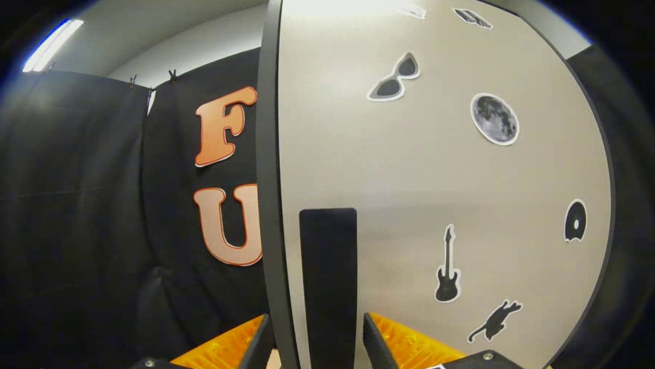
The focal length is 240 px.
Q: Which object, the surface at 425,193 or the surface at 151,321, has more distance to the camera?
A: the surface at 151,321
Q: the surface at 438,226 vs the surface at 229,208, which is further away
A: the surface at 229,208
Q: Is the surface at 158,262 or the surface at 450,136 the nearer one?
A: the surface at 450,136
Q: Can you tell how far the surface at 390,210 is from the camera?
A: 141 mm
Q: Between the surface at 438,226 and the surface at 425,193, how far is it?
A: 24 mm
